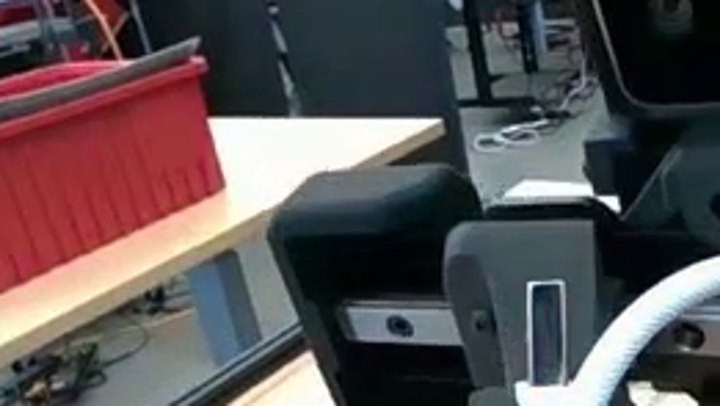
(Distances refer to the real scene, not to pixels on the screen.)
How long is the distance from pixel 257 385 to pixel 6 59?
7.877ft

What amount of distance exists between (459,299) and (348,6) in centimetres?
352.4

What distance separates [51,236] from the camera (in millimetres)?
1242

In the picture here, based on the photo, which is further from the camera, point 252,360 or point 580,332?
point 252,360

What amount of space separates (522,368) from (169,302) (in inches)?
127.16

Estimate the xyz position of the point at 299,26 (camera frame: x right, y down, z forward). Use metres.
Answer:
(-0.231, -0.707, 3.735)

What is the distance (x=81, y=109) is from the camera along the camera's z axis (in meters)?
1.24

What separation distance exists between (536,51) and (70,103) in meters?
4.01

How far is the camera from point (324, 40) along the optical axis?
145.84 inches

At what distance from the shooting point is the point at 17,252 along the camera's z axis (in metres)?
1.21

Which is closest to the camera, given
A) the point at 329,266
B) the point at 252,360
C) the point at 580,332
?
the point at 580,332

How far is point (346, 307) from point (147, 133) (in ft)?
3.88

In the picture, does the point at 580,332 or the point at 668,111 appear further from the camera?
the point at 668,111

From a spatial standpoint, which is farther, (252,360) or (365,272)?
(252,360)

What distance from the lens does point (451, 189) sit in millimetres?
180

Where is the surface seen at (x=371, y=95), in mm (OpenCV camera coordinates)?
(56, -427, 3663)

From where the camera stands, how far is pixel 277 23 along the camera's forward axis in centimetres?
378.1

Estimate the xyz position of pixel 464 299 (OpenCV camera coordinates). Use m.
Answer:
(0.019, 0.017, 0.158)

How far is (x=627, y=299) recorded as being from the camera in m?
0.16

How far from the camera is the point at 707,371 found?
0.16 meters

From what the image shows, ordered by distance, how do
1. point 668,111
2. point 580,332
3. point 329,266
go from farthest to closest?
point 329,266 > point 668,111 > point 580,332

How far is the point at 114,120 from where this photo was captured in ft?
4.23

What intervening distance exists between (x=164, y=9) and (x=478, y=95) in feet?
5.41
